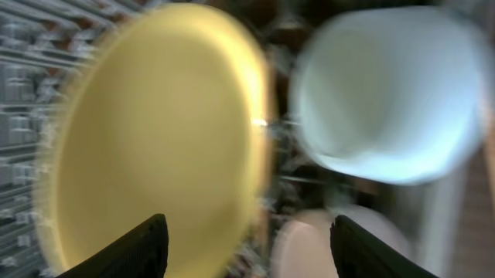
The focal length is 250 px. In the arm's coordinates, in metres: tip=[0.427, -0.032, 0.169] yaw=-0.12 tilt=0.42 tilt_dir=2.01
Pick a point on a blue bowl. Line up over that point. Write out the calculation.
Blue bowl: pixel (387, 100)
Where the gripper would land: (285, 159)
Gap right in the image ~ 0.062 m
Gap up in the image ~ 0.052 m
Image right, in the arm's axes = (cos(yaw), sin(yaw)) = (cos(-0.12), sin(-0.12)) = (0.993, -0.120)
Image up, in the arm's axes = (-sin(yaw), cos(yaw)) = (0.120, 0.993)
Move = gap right * image right + gap up * image up = 0.062 * (0.993, -0.120) + 0.052 * (0.120, 0.993) = (0.068, 0.044) m
New position = tip + move = (0.427, -0.032) + (0.068, 0.044) = (0.495, 0.012) m
Length of the move = sqrt(0.068**2 + 0.044**2) = 0.081 m
Lined up before moving (within 0.02 m)? 0.081 >= 0.02, so no
